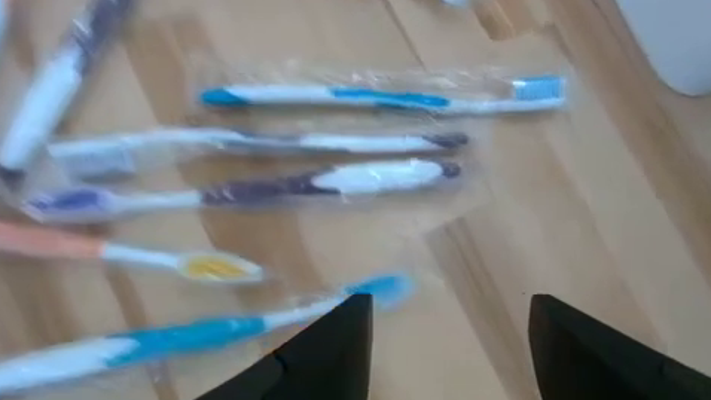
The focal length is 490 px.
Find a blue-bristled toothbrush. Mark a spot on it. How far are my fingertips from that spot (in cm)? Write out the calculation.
Where the fingertips would meet: pixel (453, 313), depth ≈ 10.9 cm
Blue-bristled toothbrush: pixel (536, 89), depth ≈ 25.5 cm
Ahead = object depth − fingertip depth = 25.5 − 10.9 = 14.6 cm
Right of the fingertips ≈ 5.8 cm
Down from the fingertips ≈ -9.3 cm
Total distance = √(ahead² + right² + down²) = √(14.6² + 5.8² + (-9.3)²) = 18.3 cm
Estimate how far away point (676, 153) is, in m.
0.278
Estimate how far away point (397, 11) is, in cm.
26.1
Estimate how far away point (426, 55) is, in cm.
25.8
